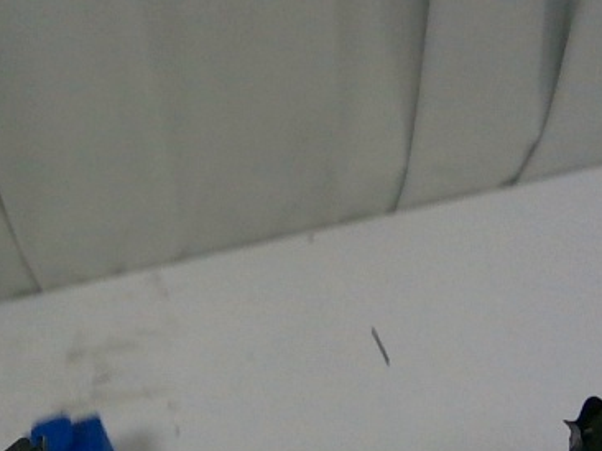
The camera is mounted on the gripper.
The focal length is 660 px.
Does the spot at pixel (111, 45) or the spot at pixel (165, 208) sit farther from the camera?
=> The spot at pixel (165, 208).
Does the spot at pixel (466, 135) or the spot at pixel (283, 430) sit farther from the camera?
=> The spot at pixel (466, 135).
Does the spot at pixel (201, 139) or the spot at pixel (489, 446) sit farther from the camera?
=> The spot at pixel (201, 139).
